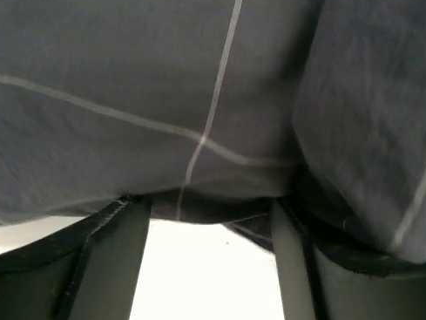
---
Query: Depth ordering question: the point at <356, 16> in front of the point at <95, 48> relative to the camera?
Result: Yes.
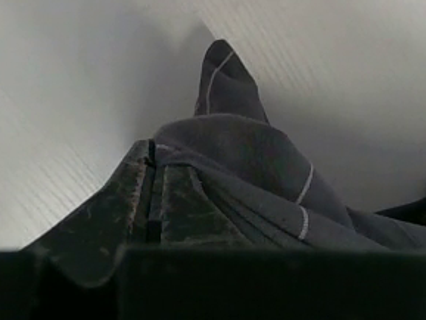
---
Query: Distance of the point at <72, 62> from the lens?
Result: Approximately 12.2 inches.
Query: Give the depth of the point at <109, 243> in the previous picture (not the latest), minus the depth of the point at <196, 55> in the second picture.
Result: -8.7 inches.
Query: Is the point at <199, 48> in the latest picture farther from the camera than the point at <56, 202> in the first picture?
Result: Yes.
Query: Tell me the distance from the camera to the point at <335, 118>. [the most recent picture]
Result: Approximately 13.6 inches.
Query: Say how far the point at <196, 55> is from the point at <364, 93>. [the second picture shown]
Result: Approximately 4.1 inches.
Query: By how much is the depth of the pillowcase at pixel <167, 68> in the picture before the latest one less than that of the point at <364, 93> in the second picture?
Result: 8.8 inches.
